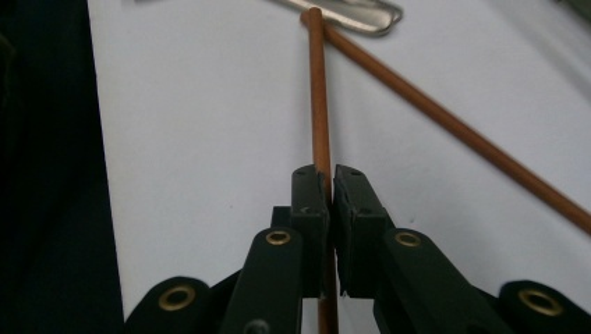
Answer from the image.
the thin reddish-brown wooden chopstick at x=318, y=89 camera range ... 14.9 cm
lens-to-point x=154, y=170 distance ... 14.3 cm
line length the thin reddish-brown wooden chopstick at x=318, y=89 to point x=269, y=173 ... 4.8 cm
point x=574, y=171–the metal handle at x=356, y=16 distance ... 13.1 cm
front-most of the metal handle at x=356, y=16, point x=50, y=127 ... The metal handle at x=356, y=16
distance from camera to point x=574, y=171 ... 12.9 cm
